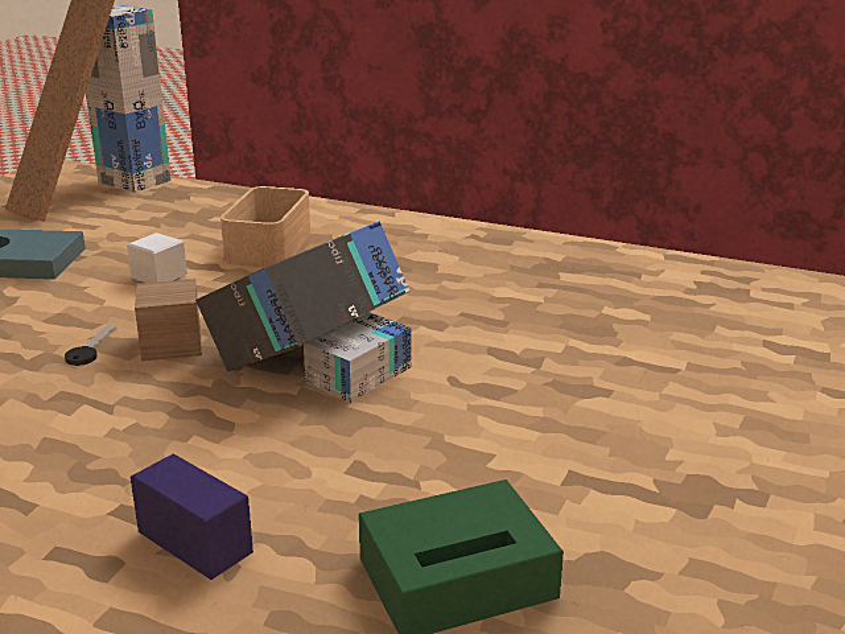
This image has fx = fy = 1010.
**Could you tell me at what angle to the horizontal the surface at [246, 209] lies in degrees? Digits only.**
90

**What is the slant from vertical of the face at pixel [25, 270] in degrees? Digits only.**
0

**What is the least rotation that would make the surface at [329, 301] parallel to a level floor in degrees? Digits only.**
59

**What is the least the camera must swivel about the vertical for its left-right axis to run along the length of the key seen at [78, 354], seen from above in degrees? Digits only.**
87

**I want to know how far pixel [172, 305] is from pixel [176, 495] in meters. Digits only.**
0.19

